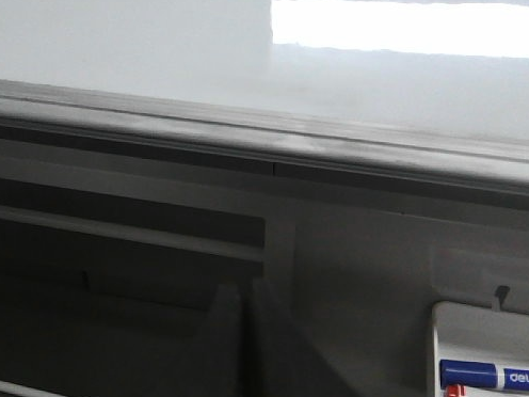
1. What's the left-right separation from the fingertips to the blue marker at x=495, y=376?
I'd say 14.9cm right.
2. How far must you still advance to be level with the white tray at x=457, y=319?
It's 18.7cm.
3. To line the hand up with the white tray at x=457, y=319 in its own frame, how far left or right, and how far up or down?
Go 13.7cm right and 13.4cm down.
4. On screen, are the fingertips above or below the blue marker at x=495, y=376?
The fingertips appear above the blue marker at x=495, y=376 in the image.
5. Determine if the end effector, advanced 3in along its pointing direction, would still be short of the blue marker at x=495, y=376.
Yes.
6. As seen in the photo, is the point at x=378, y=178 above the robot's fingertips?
Yes.
